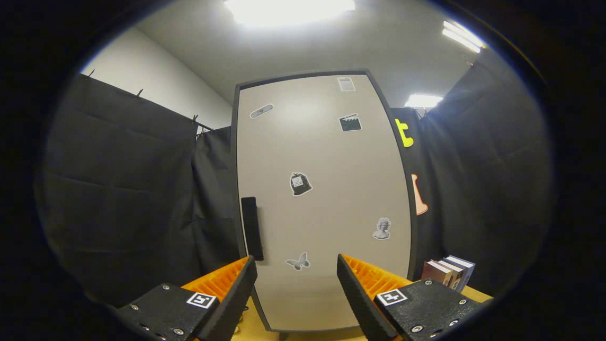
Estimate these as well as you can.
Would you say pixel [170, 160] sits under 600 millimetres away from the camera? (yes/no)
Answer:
no
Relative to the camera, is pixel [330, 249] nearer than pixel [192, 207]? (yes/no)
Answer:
yes
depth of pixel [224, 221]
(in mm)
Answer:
I'd estimate 1015 millimetres.
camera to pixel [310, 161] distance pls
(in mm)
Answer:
The depth is 344 millimetres.
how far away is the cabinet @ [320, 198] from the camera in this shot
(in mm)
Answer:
Looks like 325 millimetres.
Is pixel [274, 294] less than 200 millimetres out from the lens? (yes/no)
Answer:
no
